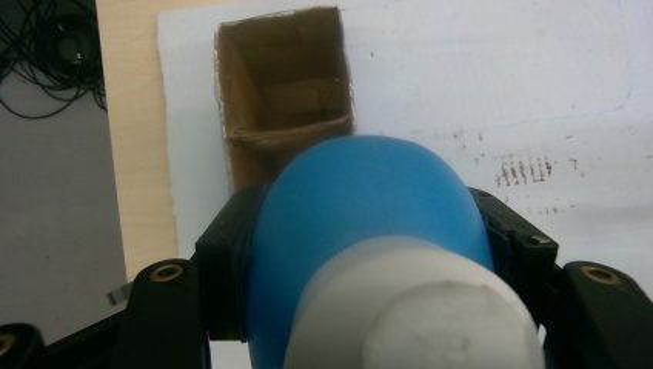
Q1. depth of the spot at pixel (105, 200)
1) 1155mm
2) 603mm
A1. 1) 1155mm

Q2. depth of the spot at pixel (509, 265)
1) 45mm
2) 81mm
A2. 2) 81mm

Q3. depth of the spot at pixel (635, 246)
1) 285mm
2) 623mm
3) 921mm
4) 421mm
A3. 4) 421mm

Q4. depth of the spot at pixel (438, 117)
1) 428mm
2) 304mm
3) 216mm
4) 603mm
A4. 1) 428mm

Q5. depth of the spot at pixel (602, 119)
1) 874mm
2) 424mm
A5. 2) 424mm

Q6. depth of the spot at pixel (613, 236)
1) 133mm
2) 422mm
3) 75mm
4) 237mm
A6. 2) 422mm

